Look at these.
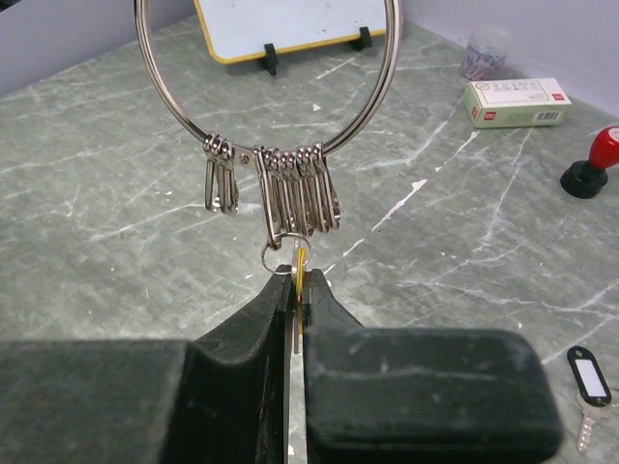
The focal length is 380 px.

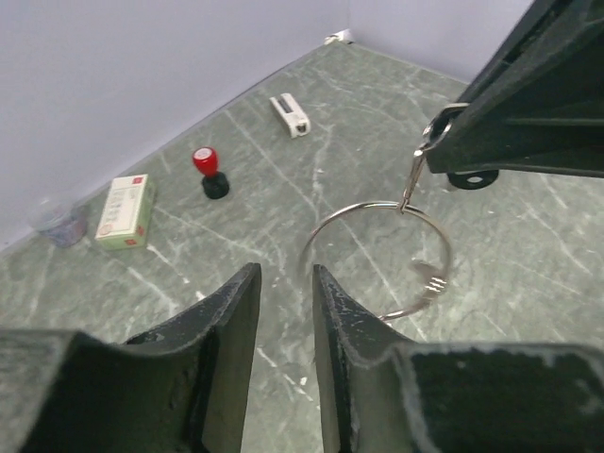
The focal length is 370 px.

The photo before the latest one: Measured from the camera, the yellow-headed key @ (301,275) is thirteen centimetres away.
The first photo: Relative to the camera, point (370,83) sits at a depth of fifty-four centimetres.
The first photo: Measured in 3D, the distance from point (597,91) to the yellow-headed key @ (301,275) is sixty centimetres.
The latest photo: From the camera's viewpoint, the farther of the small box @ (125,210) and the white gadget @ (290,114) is the white gadget.
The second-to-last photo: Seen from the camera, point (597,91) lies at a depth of fifty-three centimetres.
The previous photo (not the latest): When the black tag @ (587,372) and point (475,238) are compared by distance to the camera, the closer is the black tag @ (587,372).
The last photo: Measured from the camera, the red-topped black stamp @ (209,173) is fifty-three centimetres away.
